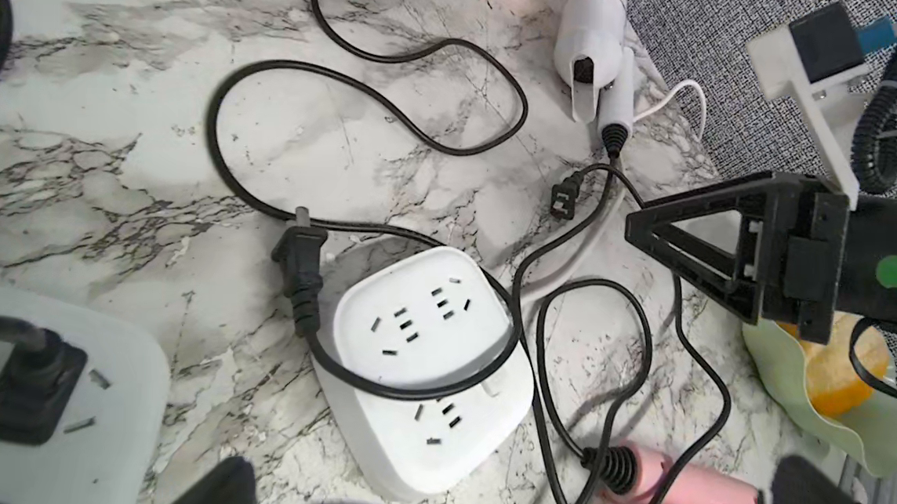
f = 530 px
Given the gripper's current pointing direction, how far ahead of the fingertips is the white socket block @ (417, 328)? Approximately 13.2 centimetres.
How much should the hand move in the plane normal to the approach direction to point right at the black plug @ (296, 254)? 9.3 centimetres left, 4.6 centimetres down.
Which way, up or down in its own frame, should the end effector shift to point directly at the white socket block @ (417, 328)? Down.
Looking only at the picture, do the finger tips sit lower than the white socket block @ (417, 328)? Yes.
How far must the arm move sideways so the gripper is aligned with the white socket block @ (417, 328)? 4.1 centimetres left.
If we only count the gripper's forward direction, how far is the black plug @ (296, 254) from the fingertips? Approximately 13.5 centimetres.
